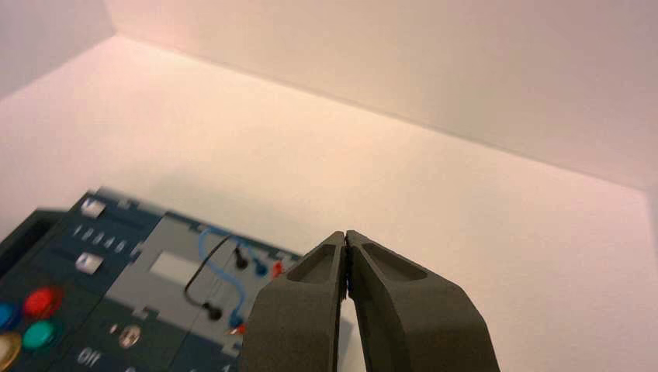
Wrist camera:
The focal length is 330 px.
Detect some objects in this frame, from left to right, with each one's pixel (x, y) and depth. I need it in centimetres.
1. black cable: [215, 313]; 31.7 cm
2. blue cable: [235, 320]; 31.5 cm

